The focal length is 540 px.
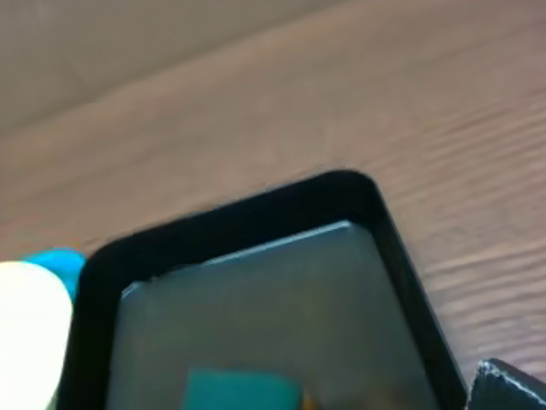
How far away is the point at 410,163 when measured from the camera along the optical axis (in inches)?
14.54

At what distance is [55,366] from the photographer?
1.047 ft

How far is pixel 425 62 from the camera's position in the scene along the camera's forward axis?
1.477ft

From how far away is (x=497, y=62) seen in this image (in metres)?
0.422

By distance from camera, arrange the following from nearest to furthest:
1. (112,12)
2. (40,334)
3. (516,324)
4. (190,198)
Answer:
1. (516,324)
2. (40,334)
3. (190,198)
4. (112,12)

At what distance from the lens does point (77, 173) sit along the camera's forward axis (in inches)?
19.36

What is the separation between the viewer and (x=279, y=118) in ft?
1.496

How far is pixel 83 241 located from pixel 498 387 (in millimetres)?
372

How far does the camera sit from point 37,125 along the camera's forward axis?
60.1 centimetres

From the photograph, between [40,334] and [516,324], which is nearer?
[516,324]

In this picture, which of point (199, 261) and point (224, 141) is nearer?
point (199, 261)

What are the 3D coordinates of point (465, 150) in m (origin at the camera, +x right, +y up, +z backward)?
(0.123, 0.036, -0.363)

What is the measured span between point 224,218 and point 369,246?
8.7cm

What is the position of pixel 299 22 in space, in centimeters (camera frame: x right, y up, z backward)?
(2.7, 19.6, -58.1)

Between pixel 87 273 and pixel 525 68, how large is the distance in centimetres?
33.7

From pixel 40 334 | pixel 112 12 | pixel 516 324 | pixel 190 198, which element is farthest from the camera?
pixel 112 12

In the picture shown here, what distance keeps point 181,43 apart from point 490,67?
316 millimetres

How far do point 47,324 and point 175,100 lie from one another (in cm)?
27.4

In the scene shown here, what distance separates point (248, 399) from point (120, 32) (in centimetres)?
44.5

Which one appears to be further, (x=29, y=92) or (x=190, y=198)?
(x=29, y=92)

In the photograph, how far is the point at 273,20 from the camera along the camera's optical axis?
1.904 feet

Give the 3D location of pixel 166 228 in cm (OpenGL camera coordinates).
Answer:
(-6.7, -1.5, -33.5)

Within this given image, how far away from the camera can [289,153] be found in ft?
1.368
